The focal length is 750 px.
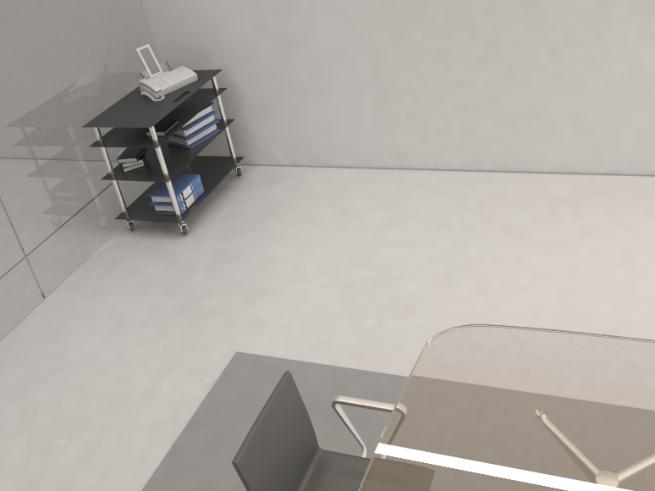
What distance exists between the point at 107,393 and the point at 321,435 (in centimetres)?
124

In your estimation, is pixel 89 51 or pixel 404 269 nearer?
pixel 404 269

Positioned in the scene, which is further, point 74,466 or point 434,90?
point 434,90

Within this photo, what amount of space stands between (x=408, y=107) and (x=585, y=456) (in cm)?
338

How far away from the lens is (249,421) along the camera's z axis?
11.8ft

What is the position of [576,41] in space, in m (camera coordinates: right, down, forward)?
(1.51, -1.24, 4.57)

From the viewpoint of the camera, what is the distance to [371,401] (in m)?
2.69

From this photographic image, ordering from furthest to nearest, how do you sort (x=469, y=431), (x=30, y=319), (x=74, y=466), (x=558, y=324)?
(x=30, y=319) → (x=558, y=324) → (x=74, y=466) → (x=469, y=431)

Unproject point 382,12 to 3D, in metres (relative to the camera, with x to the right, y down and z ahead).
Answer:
(0.36, -1.53, 4.90)

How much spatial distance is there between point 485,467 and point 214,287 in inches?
105

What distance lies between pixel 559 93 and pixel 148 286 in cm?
289

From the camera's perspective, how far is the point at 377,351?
3.89 m

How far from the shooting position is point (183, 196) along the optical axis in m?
5.19

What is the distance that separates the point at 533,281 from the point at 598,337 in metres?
1.51

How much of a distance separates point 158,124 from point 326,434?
258 cm

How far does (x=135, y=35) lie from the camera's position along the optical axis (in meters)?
5.48

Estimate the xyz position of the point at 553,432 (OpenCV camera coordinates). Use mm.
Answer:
(695, 573, 2347)

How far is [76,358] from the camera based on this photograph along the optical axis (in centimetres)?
425

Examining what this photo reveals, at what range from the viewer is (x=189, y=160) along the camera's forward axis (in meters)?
5.17

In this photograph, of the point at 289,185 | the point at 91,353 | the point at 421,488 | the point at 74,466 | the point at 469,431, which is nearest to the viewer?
the point at 421,488

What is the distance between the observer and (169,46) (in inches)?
223

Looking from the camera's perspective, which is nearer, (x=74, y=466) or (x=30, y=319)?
(x=74, y=466)

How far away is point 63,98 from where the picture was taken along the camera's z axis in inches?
191
